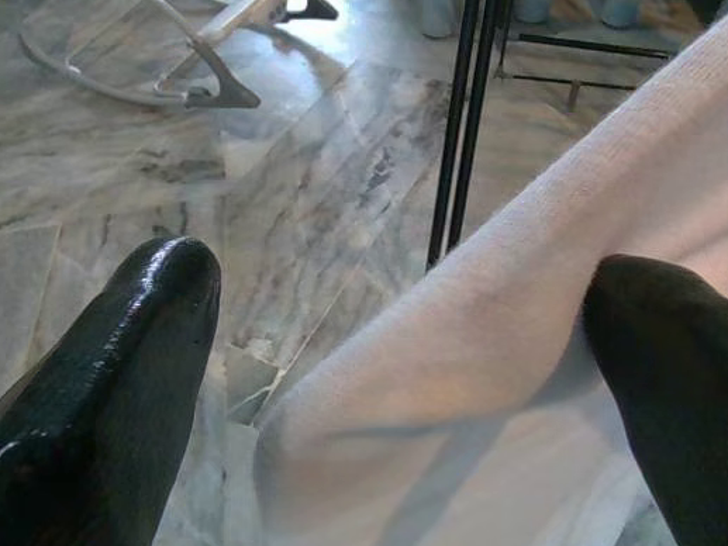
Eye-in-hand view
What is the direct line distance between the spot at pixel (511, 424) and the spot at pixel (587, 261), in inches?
1.4 inches
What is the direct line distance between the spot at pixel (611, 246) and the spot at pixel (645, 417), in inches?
1.0 inches
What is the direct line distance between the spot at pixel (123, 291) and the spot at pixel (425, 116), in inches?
47.0 inches
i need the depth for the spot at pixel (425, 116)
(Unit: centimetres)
121.1 centimetres
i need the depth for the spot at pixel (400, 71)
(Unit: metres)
1.312 metres
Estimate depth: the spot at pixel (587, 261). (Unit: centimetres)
8.7 centimetres
